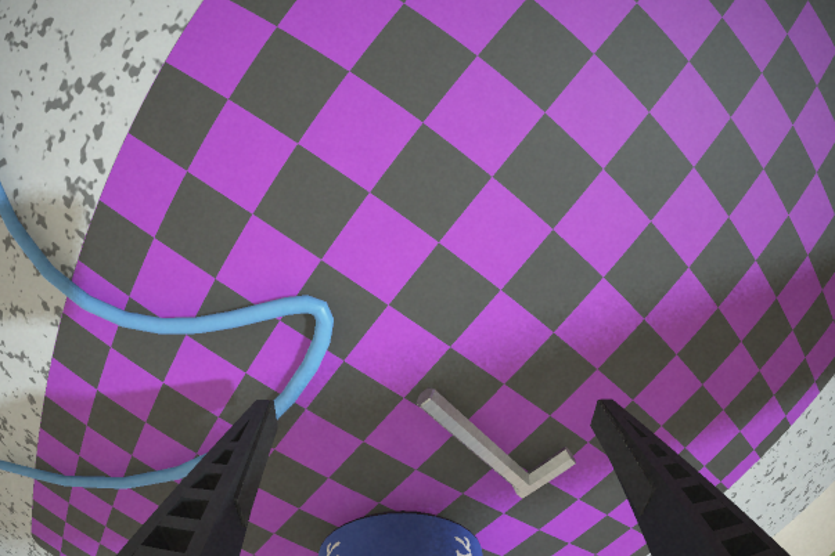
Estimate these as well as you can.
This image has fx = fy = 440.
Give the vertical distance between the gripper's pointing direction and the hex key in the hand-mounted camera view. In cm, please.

Down 2.5 cm.

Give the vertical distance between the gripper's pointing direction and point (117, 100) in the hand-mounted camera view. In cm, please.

Up 9.4 cm.

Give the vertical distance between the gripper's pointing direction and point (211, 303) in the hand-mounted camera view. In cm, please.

Up 2.7 cm.

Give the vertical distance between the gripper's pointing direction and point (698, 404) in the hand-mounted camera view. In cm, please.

Down 1.6 cm.

